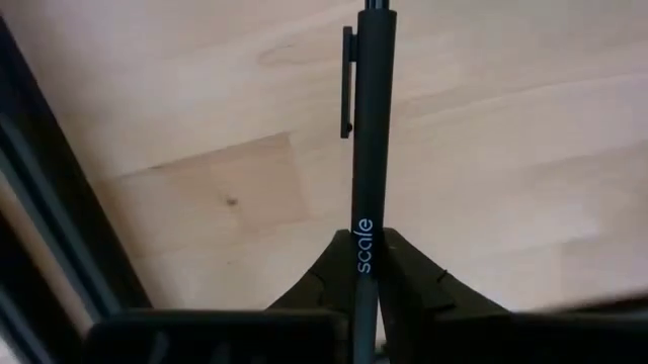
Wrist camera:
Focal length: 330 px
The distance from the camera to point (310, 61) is 14.4 cm.
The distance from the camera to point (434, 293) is 6.2 cm.
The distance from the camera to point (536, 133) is 15.1 cm.
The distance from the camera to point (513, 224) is 16.7 cm.
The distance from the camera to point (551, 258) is 17.3 cm.
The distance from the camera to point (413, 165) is 15.8 cm.
